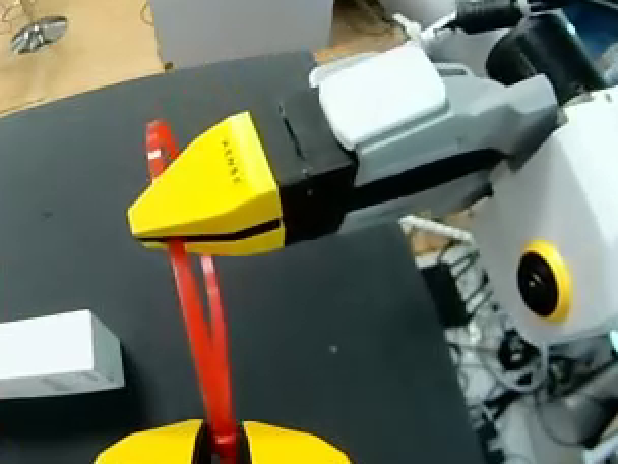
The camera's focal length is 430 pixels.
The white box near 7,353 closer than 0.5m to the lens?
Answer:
Yes.
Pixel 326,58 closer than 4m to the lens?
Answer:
Yes.
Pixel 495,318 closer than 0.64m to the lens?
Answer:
No.
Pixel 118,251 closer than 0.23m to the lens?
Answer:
No.
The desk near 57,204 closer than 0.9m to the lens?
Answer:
Yes.
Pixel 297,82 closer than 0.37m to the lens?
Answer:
No.
